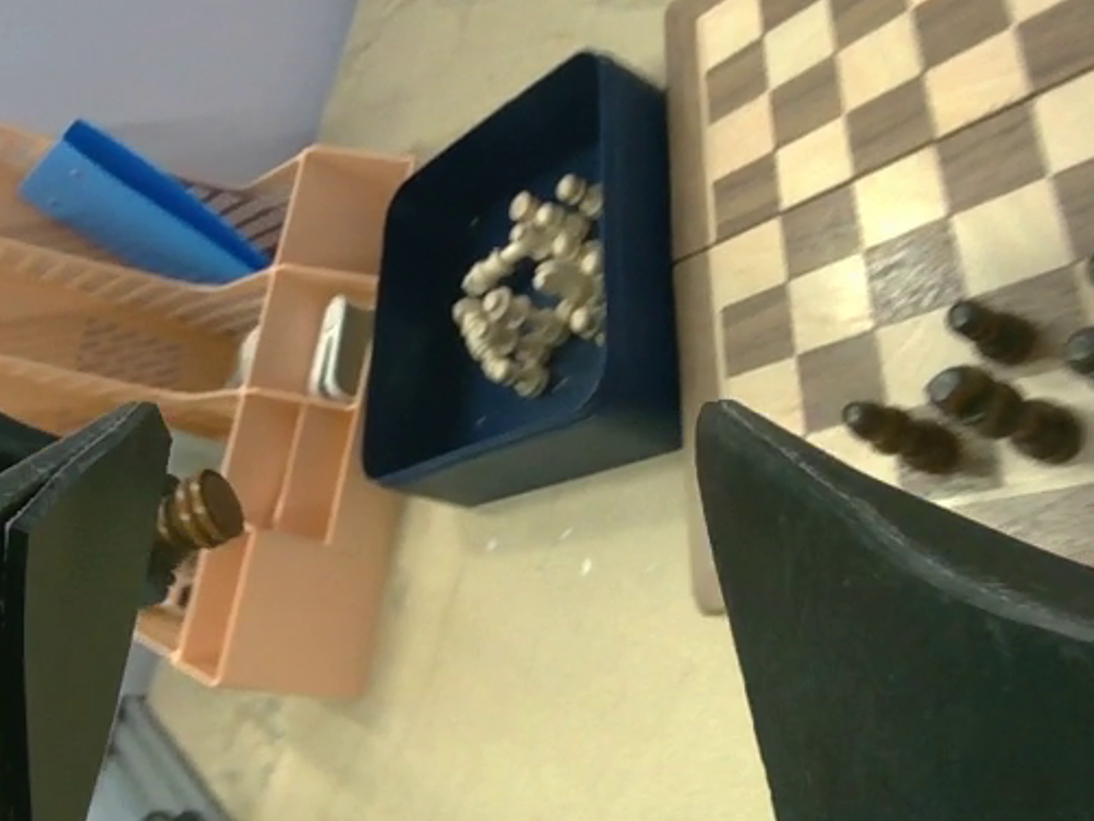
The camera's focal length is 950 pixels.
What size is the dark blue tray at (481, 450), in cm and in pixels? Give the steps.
Actual size ≈ 19.9 cm
Edges: (505, 105), (524, 491)
Size in pixels = √((524 − 505)² + (491 − 105)²) = 386 px
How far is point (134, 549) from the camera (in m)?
0.135
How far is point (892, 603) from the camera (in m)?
0.086
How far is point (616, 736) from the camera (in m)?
0.382
